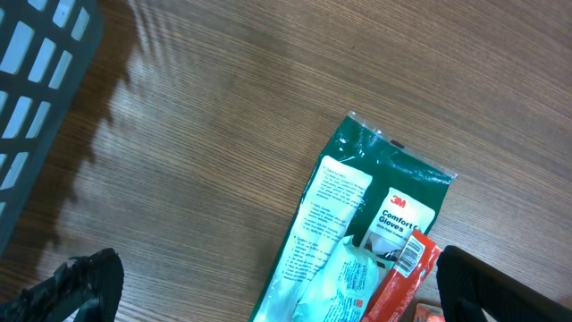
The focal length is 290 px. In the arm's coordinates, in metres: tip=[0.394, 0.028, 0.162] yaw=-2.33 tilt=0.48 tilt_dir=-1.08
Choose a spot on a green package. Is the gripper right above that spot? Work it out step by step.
Green package: pixel (374, 193)
Spot straight below the gripper: (254, 197)
Gap right in the image ≈ 0.110 m
Gap up in the image ≈ 0.005 m
Image right, in the arm's axes = (cos(yaw), sin(yaw)) = (cos(-2.33), sin(-2.33)) = (-0.688, -0.725)
Image up, in the arm's axes = (-sin(yaw), cos(yaw)) = (0.725, -0.688)
Move = gap right * image right + gap up * image up = 0.110 * (-0.688, -0.725) + 0.005 * (0.725, -0.688) = (-0.072, -0.083) m
New position = tip + move = (0.394, 0.028) + (-0.072, -0.083) = (0.322, -0.055) m
Distance to move = sqrt((-0.072)^2 + (-0.083)^2) = 0.110 m
Lined up (within 0.02 m)? 0.110 >= 0.02, so no
